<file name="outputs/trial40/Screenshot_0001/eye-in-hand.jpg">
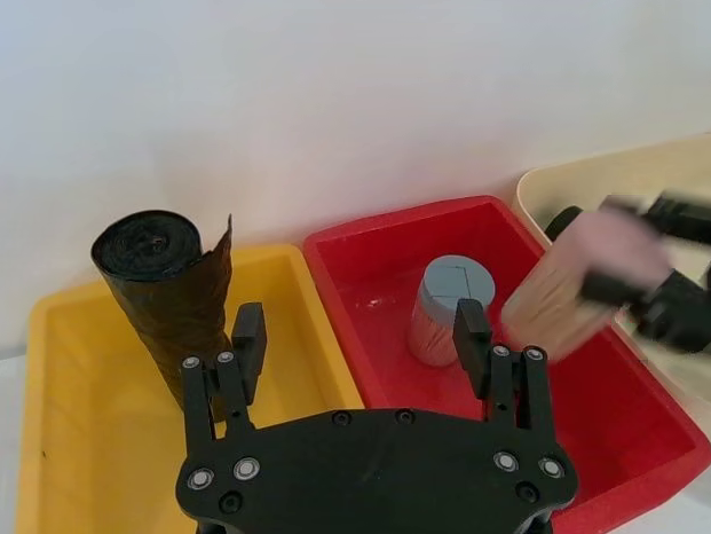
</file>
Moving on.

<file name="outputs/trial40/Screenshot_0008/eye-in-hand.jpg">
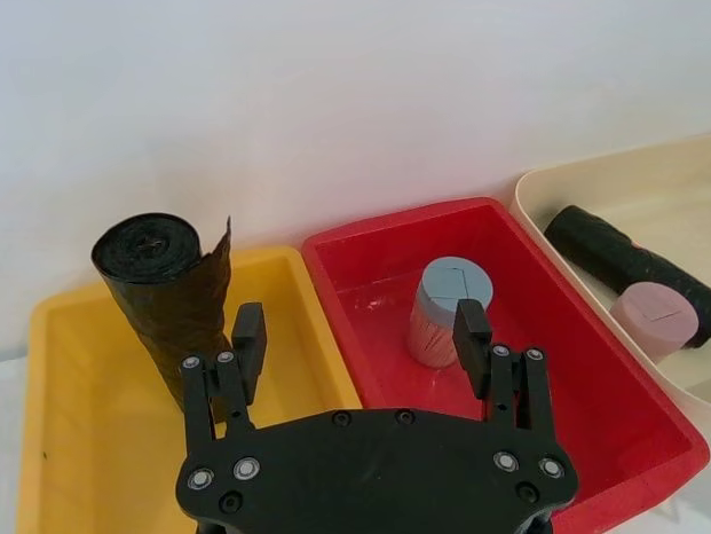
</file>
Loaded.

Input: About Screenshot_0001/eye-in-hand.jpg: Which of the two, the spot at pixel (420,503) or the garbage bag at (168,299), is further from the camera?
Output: the garbage bag at (168,299)
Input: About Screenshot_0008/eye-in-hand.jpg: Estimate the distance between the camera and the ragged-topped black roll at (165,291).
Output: 202mm
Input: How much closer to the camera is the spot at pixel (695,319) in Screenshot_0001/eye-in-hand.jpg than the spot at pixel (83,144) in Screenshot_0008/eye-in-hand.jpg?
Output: 43mm
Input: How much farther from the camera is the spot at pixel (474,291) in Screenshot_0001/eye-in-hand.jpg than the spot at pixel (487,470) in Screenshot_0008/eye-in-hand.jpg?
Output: 211mm
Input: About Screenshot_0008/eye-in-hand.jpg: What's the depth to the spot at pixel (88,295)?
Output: 309mm
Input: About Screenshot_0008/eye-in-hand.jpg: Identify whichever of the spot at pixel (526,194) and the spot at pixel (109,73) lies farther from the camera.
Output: the spot at pixel (526,194)
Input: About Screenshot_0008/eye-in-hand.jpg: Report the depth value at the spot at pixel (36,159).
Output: 242mm
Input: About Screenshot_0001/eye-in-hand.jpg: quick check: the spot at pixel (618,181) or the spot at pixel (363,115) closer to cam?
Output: the spot at pixel (363,115)
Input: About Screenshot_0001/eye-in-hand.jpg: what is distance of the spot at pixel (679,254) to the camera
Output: 509mm
